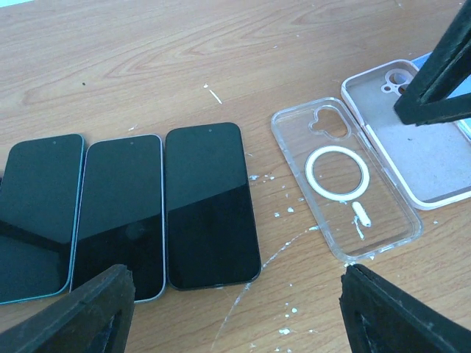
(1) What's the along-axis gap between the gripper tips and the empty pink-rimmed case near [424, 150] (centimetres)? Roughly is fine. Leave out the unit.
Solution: 17
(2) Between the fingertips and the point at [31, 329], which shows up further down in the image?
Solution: the point at [31, 329]
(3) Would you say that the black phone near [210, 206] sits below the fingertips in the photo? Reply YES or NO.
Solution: NO
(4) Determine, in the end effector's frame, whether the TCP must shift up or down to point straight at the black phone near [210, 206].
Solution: down
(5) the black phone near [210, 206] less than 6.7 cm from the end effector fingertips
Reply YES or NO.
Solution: NO
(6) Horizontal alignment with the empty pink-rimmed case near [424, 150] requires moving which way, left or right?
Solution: right
